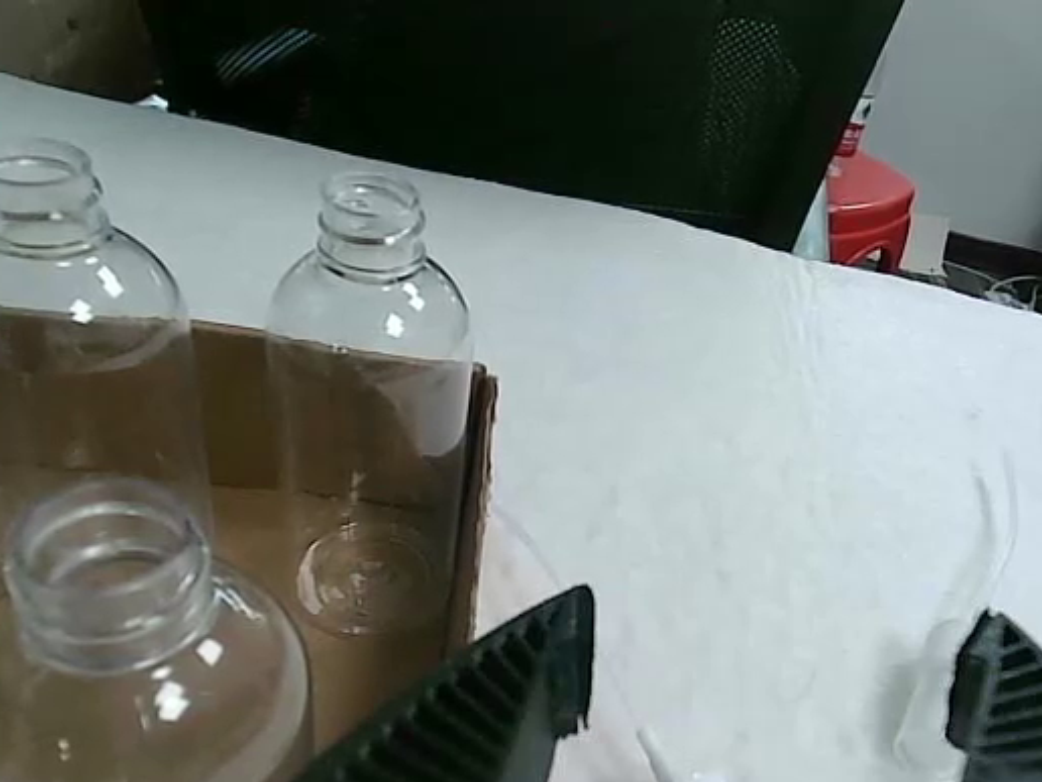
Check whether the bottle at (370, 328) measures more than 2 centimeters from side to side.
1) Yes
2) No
1
